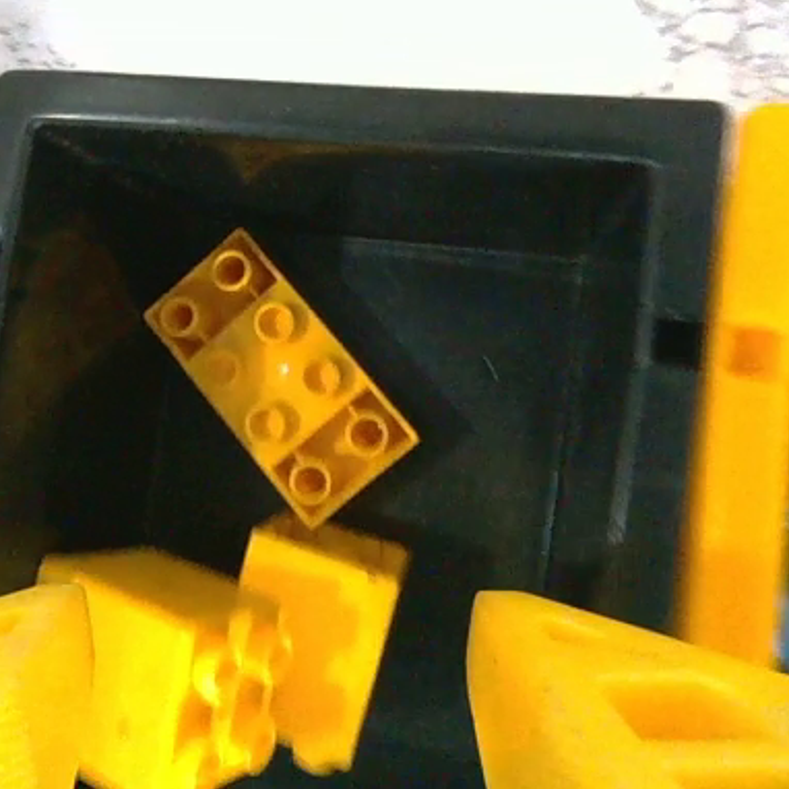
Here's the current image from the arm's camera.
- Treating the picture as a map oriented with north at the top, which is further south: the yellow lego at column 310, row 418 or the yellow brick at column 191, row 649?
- the yellow brick
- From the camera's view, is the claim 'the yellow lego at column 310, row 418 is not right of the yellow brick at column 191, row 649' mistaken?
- yes
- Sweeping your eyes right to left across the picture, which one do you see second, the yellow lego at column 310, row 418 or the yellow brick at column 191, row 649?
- the yellow brick
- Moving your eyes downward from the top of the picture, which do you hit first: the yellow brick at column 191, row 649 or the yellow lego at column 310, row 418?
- the yellow lego
